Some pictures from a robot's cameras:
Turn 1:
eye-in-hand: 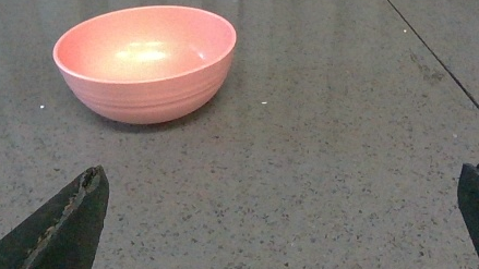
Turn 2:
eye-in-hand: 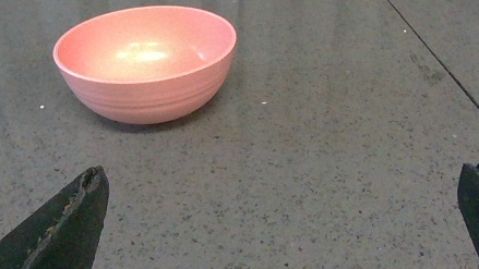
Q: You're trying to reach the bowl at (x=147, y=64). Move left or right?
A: Left
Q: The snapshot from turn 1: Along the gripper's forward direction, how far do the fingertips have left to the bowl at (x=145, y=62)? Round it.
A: 11 inches
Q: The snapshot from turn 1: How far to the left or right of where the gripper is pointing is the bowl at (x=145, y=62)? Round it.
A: 4 inches left
